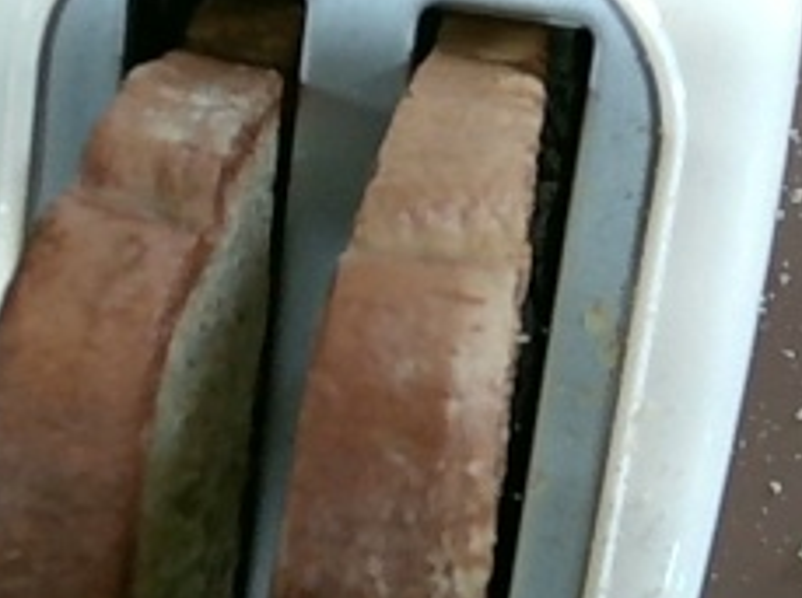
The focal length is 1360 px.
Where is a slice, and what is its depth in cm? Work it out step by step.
Location: (408, 393)
Endpoints: (292, 483), (494, 507)
Size in pixels = √((494 − 292)² + (507 − 483)²) = 203 px
Actual size ≈ 2.0 cm
Depth = focal length × actual size ÷ size in pixels = 1360 × 2.0 ÷ 203 = 13.4 cm
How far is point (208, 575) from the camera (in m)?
0.170
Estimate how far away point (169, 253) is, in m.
0.142
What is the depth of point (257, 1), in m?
0.201
